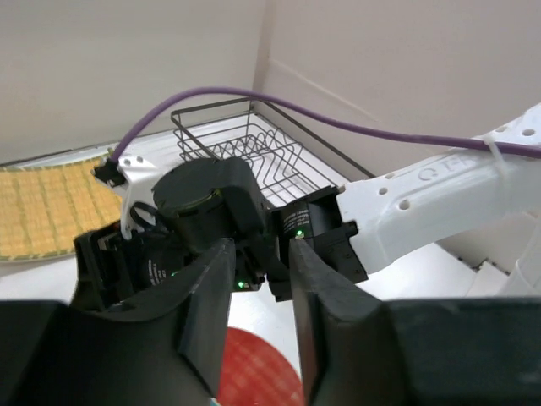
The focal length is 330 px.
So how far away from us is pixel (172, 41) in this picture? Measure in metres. 0.699
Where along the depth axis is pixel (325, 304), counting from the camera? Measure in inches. 2.9
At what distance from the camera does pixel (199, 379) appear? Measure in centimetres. 9.4
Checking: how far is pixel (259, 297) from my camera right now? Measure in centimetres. 51.2
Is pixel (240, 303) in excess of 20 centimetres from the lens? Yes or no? yes
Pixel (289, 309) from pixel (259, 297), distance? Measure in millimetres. 49
